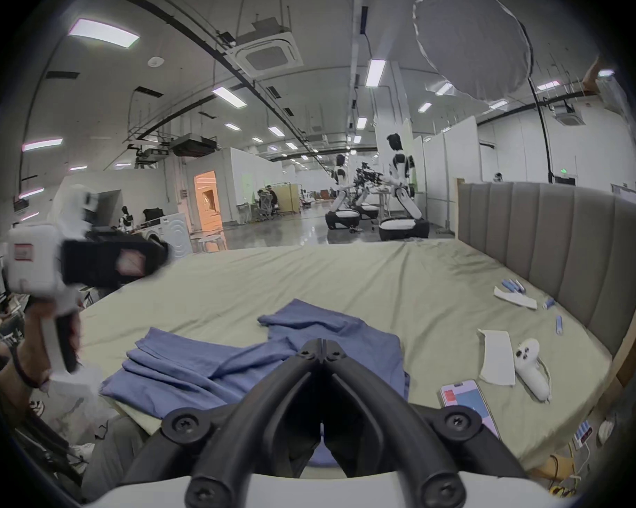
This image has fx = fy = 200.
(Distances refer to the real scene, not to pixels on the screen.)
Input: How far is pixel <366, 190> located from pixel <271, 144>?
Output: Roughly 520 centimeters.
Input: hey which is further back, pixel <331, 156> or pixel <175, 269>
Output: Pixel <331, 156>.
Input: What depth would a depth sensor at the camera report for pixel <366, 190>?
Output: Roughly 506 centimeters.
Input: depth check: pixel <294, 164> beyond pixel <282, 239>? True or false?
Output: True.
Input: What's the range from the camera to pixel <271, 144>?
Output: Roughly 762 centimeters.
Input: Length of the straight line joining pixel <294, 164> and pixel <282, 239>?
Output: Roughly 494 centimeters.
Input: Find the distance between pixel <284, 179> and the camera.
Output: Roughly 793 centimeters.
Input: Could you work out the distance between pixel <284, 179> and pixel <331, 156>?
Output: Roughly 216 centimeters.
